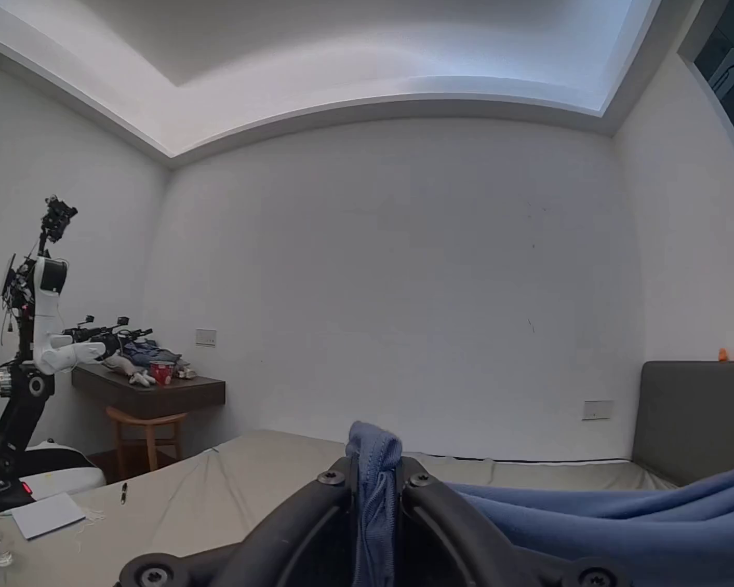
What's the camera's distance to point (545,324), in m?
Around 1.21 m
0.7 m — is point (322,372) closer than that to the camera?
No
Judging from the image, how far is point (335,260) from point (454,145), in m?
Around 0.94 m
How far is point (545,324) to point (446,129), in m?
Around 1.21 m
Depth reading at point (472,383), in m?
Around 1.24 m
How far does point (446,129) lie from the point of view of this shot, in m?
Around 1.54 m
Say the depth of point (454,145). (in m)
Around 1.50 m
